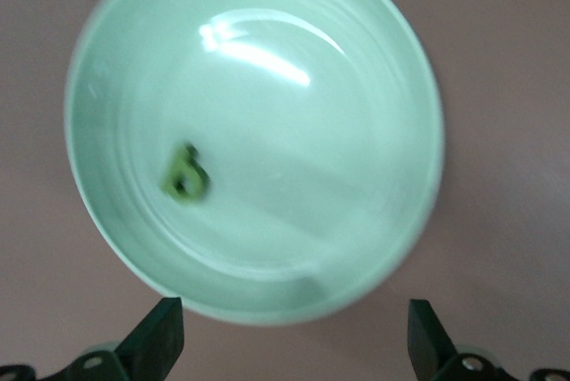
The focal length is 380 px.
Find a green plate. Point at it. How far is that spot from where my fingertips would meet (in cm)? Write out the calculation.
Where the fingertips would meet: at (295, 320), depth ≈ 16.4 cm
Green plate: at (326, 81), depth ≈ 20.7 cm
Ahead = object depth - fingertip depth = 20.7 - 16.4 = 4.3 cm
Right of the fingertips ≈ 1.4 cm
Down from the fingertips ≈ -11.3 cm
Distance = √(ahead² + right² + down²) = √(4.3² + 1.4² + (-11.3)²) = 12.2 cm
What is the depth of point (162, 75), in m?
0.216
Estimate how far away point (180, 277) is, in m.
0.224
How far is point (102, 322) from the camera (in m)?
0.256
